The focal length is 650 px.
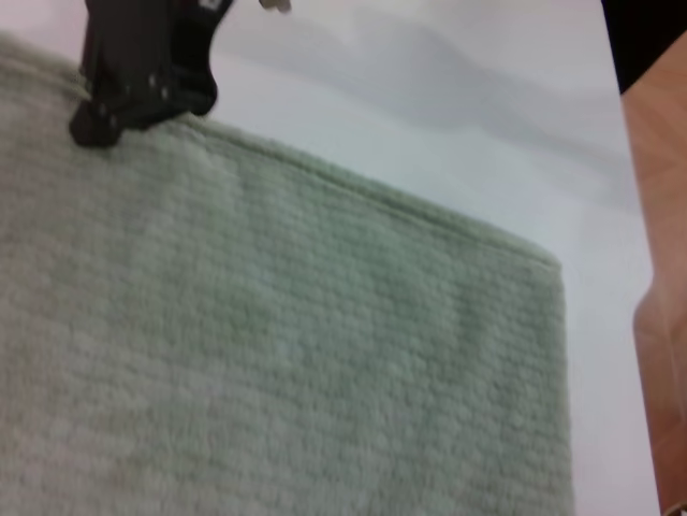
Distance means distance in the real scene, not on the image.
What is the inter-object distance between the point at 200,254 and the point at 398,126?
0.585 ft

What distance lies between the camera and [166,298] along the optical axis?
287mm

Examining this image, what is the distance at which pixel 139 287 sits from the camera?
0.29 m

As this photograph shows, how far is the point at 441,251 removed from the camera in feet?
1.18

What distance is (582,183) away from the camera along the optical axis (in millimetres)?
462

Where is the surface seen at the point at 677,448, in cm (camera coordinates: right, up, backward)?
(74.0, -40.8, -143.0)

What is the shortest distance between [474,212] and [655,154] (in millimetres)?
1938

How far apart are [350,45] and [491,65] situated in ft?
0.40

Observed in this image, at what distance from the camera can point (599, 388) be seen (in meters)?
0.35

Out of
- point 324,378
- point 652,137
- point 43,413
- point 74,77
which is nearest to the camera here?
point 43,413

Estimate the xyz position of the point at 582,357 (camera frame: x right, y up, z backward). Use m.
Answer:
(0.136, -0.054, -0.364)

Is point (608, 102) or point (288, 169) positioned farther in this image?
point (608, 102)

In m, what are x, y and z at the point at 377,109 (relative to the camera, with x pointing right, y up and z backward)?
(0.027, 0.099, -0.427)

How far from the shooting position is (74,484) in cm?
23.4

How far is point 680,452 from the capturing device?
4.680 ft

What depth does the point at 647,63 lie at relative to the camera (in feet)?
3.79

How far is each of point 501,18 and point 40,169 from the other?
16.08 inches

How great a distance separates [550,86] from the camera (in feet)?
1.71

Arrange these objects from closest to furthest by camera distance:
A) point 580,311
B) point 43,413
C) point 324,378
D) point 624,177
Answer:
1. point 43,413
2. point 324,378
3. point 580,311
4. point 624,177

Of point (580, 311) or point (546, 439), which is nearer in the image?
point (546, 439)

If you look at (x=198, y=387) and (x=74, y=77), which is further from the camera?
(x=74, y=77)

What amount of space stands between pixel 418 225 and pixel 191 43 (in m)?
0.15

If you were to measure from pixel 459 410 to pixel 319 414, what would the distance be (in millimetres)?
70
